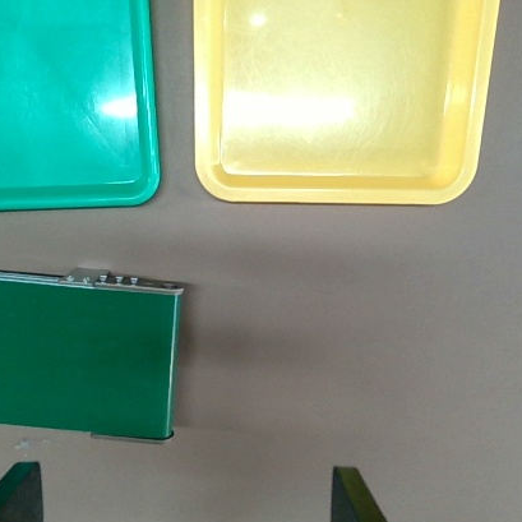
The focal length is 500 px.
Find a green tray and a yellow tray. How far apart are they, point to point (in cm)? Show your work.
Green tray: at (21, 88), depth ≈ 48.0 cm
Yellow tray: at (338, 95), depth ≈ 47.2 cm
Gap in the image plane ≈ 30.9 cm
Depth gap = 48.0 - 47.2 = 0.8 cm
Total distance = sqrt(gap in the image plane^2 + depth gap^2) = sqrt(30.9^2 + 0.8^2) = 30.9 cm
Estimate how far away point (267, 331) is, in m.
0.537
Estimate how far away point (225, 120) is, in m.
0.480
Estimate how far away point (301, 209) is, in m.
0.502
